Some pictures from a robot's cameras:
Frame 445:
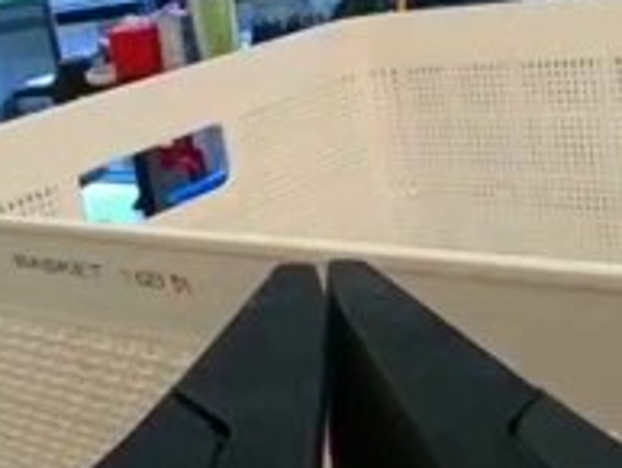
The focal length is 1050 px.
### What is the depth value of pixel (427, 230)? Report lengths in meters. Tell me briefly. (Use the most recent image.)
0.508m.

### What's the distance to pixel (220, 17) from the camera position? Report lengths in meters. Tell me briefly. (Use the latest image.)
Its depth is about 2.576m.

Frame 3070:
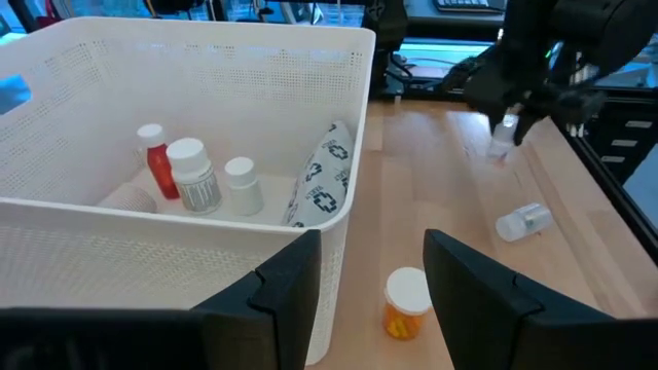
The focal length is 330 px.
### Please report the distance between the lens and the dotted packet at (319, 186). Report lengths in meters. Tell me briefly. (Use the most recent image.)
That's 0.340m.

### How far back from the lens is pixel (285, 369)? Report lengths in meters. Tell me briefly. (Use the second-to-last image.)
About 0.082m from the camera.

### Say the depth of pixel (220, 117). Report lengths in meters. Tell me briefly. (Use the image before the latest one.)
Estimated at 0.434m.

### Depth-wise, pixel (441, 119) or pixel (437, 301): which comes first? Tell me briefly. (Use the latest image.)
That's pixel (437, 301).

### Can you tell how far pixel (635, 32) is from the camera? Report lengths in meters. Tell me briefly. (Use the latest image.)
I'd say 0.296m.

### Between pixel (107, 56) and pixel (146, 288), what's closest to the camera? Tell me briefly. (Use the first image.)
Going with pixel (146, 288).

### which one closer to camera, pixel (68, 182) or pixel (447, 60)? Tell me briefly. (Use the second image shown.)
Pixel (68, 182) is closer.

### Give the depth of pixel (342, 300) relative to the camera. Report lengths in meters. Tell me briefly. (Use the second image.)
About 0.368m from the camera.

